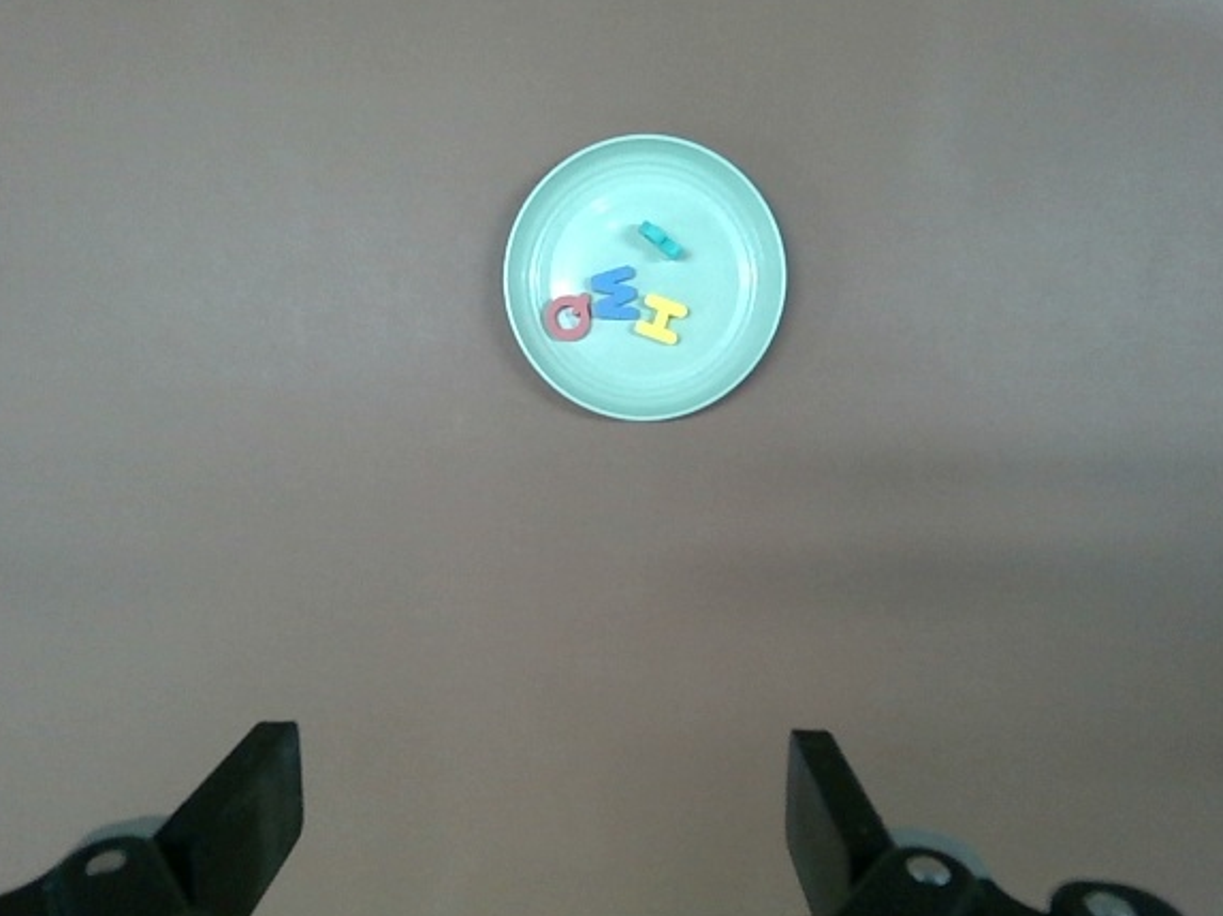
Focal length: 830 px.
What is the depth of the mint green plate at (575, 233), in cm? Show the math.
Real span: about 19.9 cm
Opposite edges: (644, 135), (644, 419)
Apparent span = 419 - 135 = 284 px
Depth = focal length * real span / apparent span = 830 * 19.9 / 284 = 58.2 cm
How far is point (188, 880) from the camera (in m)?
0.112
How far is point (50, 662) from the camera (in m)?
0.649
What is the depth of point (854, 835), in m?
0.115
